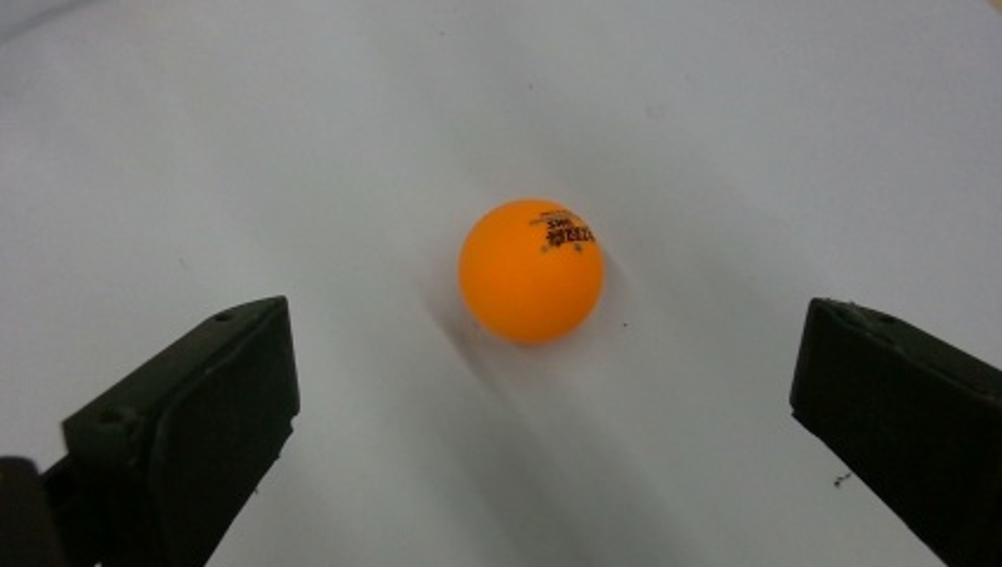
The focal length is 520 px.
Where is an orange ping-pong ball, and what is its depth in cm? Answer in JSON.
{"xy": [532, 272], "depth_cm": 12.5}
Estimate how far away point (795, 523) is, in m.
0.150
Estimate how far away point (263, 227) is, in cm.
16.0
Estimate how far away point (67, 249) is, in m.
0.154
